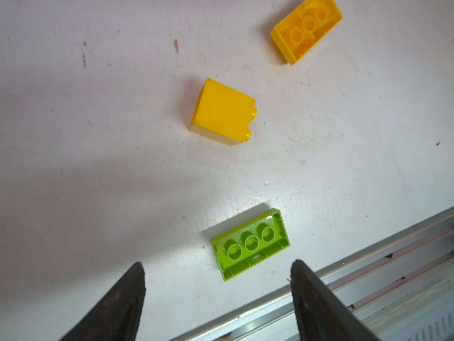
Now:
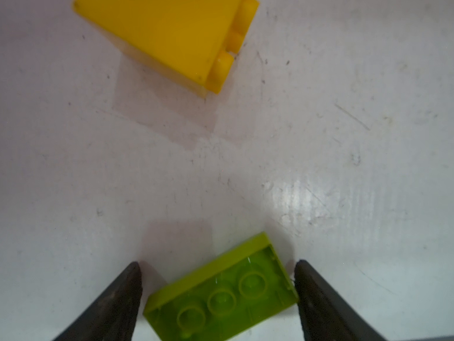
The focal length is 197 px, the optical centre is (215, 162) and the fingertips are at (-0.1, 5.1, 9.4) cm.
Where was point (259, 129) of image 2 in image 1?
[257, 155]
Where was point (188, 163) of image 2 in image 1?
[226, 179]
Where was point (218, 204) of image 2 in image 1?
[244, 198]
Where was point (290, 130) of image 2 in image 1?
[271, 153]
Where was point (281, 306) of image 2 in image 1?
[281, 248]
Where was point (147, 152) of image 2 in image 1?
[205, 178]
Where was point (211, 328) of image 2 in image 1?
[246, 258]
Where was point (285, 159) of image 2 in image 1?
[272, 168]
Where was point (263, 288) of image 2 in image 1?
[273, 235]
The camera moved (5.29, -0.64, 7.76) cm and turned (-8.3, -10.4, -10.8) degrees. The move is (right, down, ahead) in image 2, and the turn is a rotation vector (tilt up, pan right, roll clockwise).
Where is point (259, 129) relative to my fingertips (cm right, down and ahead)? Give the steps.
Same point in image 1: (257, 155)
Lens distortion: small
With the camera's turn undone = (257, 155) rotated by (8.3, 10.4, 10.8) degrees = (300, 137)
Shift in x = 300 - 259 = 41 px
Pixels from centre = 300 - 215 = 85 px
Depth = (focal length · move right - pixels from centre · move ahead) / shift = (197 · 5.29 - 85 · 7.76) / 41 = (1042.13 - 659.6) / 41 = 382.53 / 41 = 9.3 cm
Right of the camera = (x - centre x) · depth / focal length = (259 - 215) · 9.3 / 197 = 2.1 cm
Down from the camera = (y - centre y) · depth / focal length = (129 - 162) · 9.3 / 197 = -1.6 cm
From the fingertips = (right, down, depth) - fingertips = (2.1, -1.6, 9.3) - (-0.1, 5.1, 9.4) = (2.2, -6.7, -0.1) cm
Between the fingers? no
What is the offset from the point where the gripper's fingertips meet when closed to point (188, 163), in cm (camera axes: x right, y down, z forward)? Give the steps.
Same point in image 1: (226, 179)
Lens distortion: small
With the camera's turn undone = (226, 179) rotated by (8.3, 10.4, 10.8) degrees = (262, 156)
Shift in x = 262 - 188 = 74 px
Pixels from centre = 262 - 215 = 47 px
Depth = (focal length · move right - pixels from centre · move ahead) / shift = (197 · 5.29 - 47 · 7.76) / 74 = (1042.13 - 364.72) / 74 = 677.41 / 74 = 9.2 cm
Right of the camera = (x - centre x) · depth / focal length = (188 - 215) · 9.2 / 197 = -1.3 cm
Down from the camera = (y - centre y) · depth / focal length = (163 - 162) · 9.2 / 197 = 0.0 cm
From the fingertips = (right, down, depth) - fingertips = (-1.3, 0.0, 9.2) - (-0.1, 5.1, 9.4) = (-1.2, -5.1, -0.2) cm
Between the fingers? no
